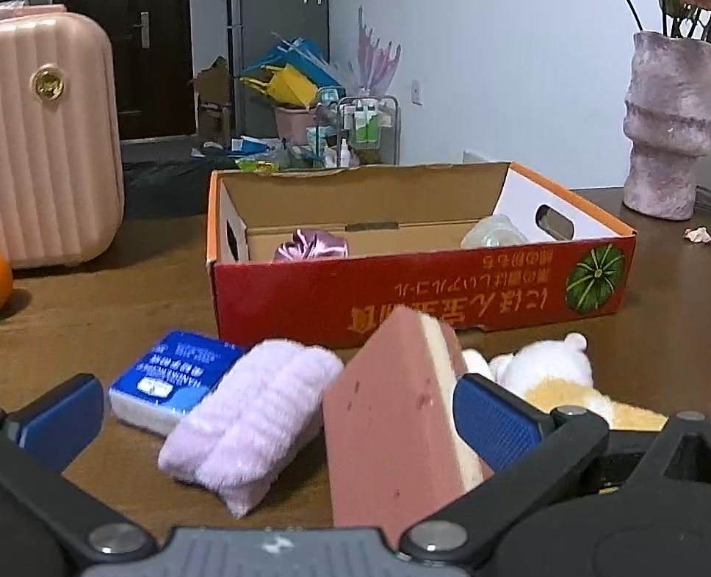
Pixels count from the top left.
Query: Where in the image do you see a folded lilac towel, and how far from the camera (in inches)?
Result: (x=258, y=426), 9.9 inches
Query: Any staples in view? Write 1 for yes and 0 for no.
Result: 0
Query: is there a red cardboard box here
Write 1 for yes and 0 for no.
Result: 1
